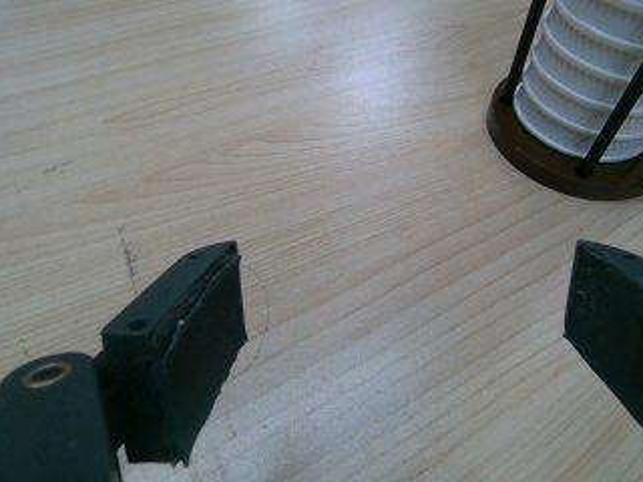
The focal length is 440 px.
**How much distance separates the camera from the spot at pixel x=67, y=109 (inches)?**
10.2

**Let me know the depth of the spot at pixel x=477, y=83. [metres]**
0.274

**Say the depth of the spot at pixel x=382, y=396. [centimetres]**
16.1

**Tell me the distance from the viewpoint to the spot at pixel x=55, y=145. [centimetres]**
24.2

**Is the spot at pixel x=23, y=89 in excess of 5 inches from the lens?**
Yep

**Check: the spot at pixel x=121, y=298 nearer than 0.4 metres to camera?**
Yep

